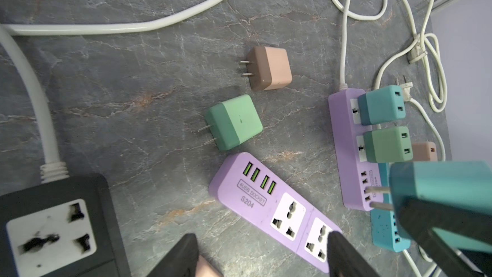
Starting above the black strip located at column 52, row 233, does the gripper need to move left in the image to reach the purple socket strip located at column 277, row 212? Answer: no
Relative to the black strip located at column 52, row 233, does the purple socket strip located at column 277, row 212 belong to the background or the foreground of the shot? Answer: the background
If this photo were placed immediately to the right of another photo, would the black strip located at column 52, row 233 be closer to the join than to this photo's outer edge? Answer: yes
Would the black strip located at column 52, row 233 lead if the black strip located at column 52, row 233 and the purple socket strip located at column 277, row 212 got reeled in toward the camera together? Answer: yes
